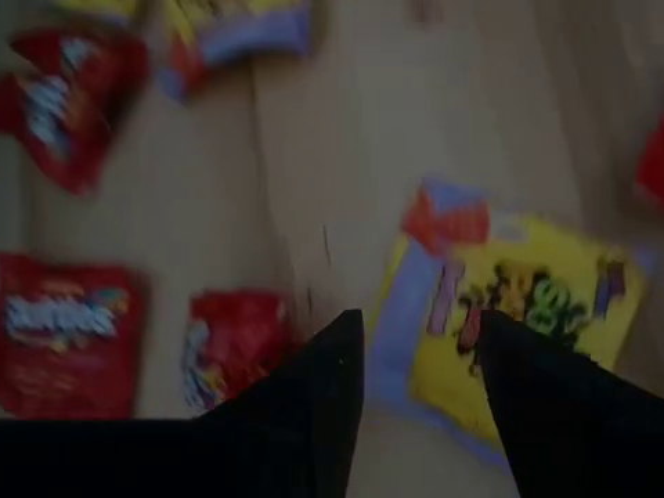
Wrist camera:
With only rightward moves allowed in the camera's view, which of the yellow Sour Patch packet at (x=563, y=281) or the red candy packet at (x=68, y=309) should be moved to close the gap between them?
The red candy packet.
From the camera's view, which side of the red candy packet at (x=68, y=309) should you push, left or right, to slide it toward the yellow Sour Patch packet at (x=563, y=281)?
Left.
